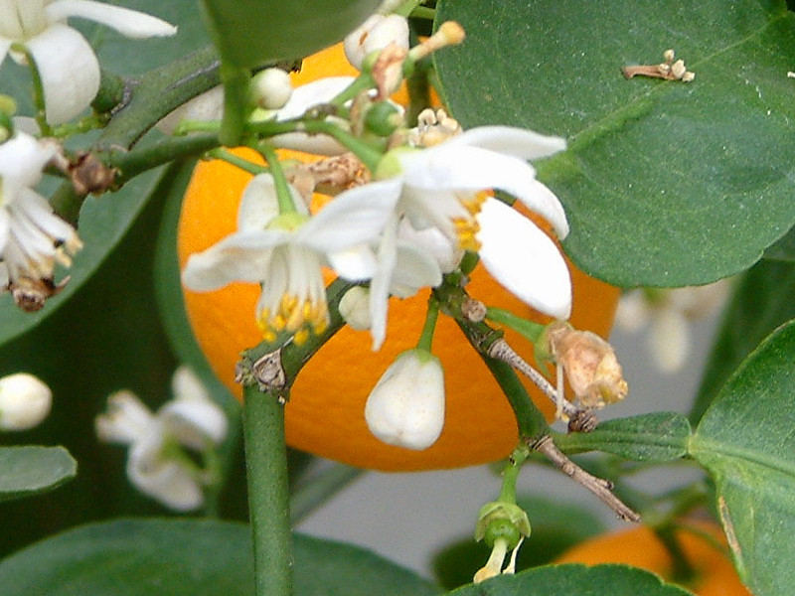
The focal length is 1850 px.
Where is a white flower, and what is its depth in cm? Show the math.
Pixel: (481, 214)
Edges: (388, 154), (570, 283)
Span in the image = √((570 − 388)² + (283 − 154)²) = 223 px
Actual span ≈ 2.9 cm
Depth = focal length × actual span ÷ span in the image = 1850 × 2.9 ÷ 223 = 24.1 cm
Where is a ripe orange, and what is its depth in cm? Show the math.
Pixel: (351, 351)
Edges: (178, 246), (515, 422)
Span in the image = √((515 − 178)² + (422 − 246)²) = 380 px
Actual span ≈ 6.6 cm
Depth = focal length × actual span ÷ span in the image = 1850 × 6.6 ÷ 380 = 32.1 cm
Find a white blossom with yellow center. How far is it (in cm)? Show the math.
Pixel: (294, 253)
Edges: (193, 289), (394, 208)
Span in the image = √((394 − 193)² + (289 − 208)²) = 217 px
Actual span ≈ 2.8 cm
Depth = focal length × actual span ÷ span in the image = 1850 × 2.8 ÷ 217 = 23.9 cm
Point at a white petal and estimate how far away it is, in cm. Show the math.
Pixel: (481, 177)
Edges: (401, 155), (562, 207)
Span in the image = √((562 − 401)² + (207 − 155)²) = 169 px
Actual span ≈ 2.1 cm
Depth = focal length × actual span ÷ span in the image = 1850 × 2.1 ÷ 169 = 23.0 cm
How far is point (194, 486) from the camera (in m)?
0.461
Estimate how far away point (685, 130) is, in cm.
28.9
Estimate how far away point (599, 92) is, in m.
0.290
